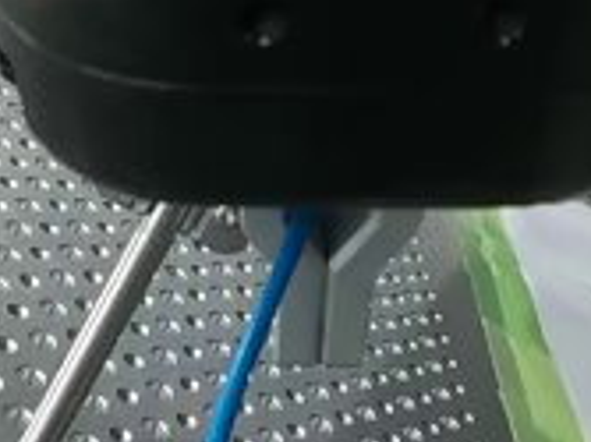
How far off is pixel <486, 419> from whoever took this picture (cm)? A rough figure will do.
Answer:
about 44 centimetres
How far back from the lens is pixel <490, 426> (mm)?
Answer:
about 434 millimetres
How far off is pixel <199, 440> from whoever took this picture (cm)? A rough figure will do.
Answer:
about 32 centimetres
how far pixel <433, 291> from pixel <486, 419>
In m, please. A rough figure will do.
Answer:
about 0.10 metres
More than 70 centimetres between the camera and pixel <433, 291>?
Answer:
no
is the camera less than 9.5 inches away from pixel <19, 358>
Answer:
no
